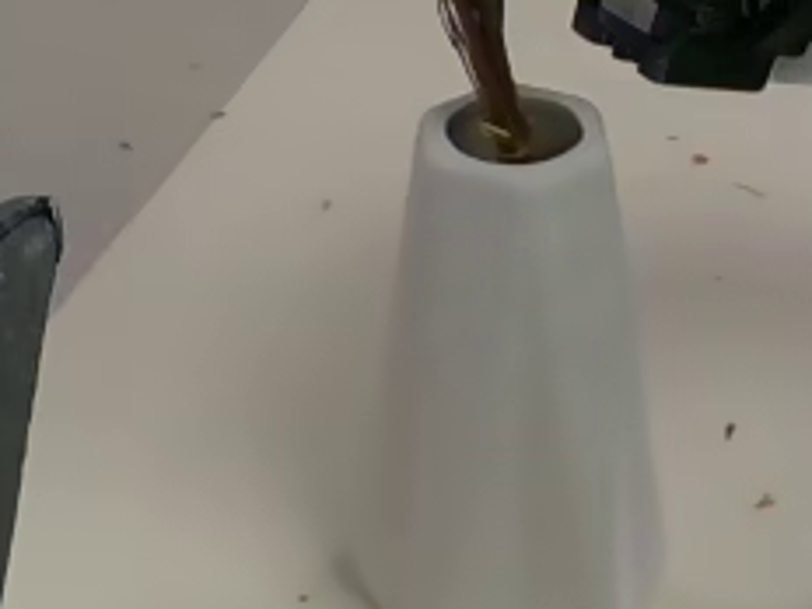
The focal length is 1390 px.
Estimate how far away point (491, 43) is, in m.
0.272
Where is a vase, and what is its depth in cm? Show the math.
Pixel: (512, 523)
Edges: (386, 393), (642, 393)
Size in the image = 642 - 386 = 256 px
Actual size ~ 5.8 cm
Depth = focal length * actual size / size in the image = 1390 * 5.8 / 256 = 31.5 cm
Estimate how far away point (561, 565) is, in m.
0.319
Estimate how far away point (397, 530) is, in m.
0.327
